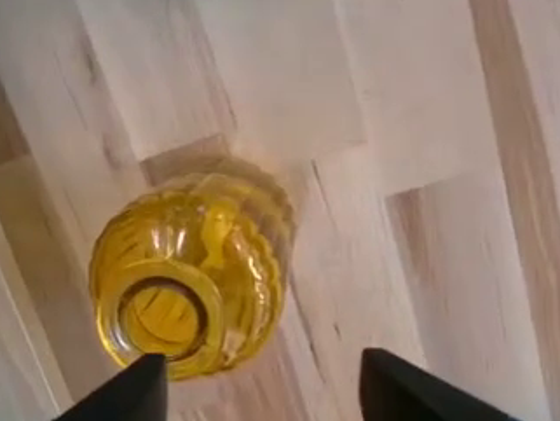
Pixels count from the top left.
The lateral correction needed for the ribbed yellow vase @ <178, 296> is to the left.
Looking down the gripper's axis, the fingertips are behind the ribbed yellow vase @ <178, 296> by 4 cm.
